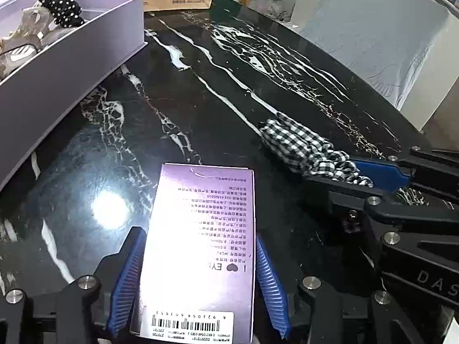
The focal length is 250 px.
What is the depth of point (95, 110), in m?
0.181
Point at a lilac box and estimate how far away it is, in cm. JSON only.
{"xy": [198, 264], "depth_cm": 10.4}
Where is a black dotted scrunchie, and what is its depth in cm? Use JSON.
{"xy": [65, 10], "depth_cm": 20.2}
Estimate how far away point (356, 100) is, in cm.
22.9
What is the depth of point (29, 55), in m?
0.189
